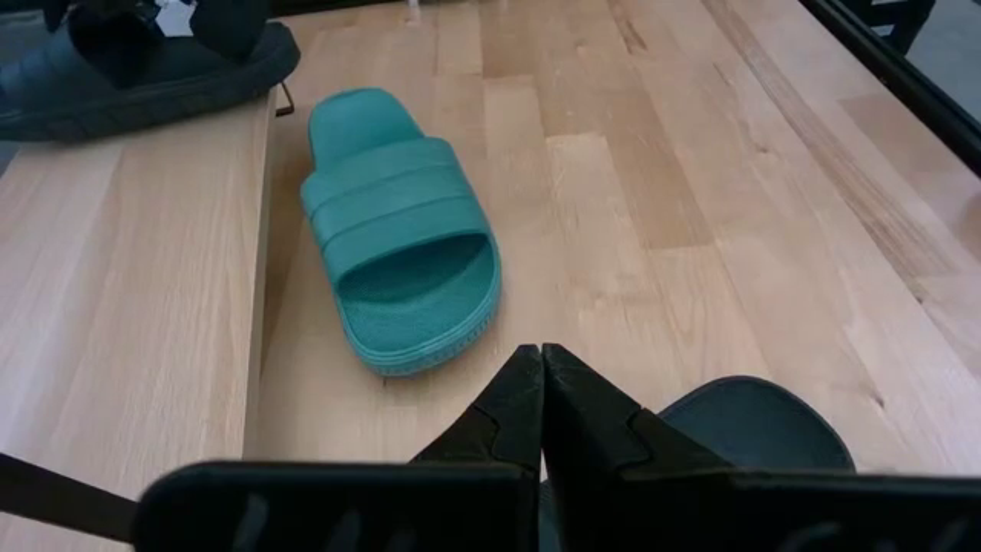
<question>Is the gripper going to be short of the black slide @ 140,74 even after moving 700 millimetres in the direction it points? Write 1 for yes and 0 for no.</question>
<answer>0</answer>
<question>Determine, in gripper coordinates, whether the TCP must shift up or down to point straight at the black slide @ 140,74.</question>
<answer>Up.</answer>
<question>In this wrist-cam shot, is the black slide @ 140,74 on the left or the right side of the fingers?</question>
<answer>Left.</answer>
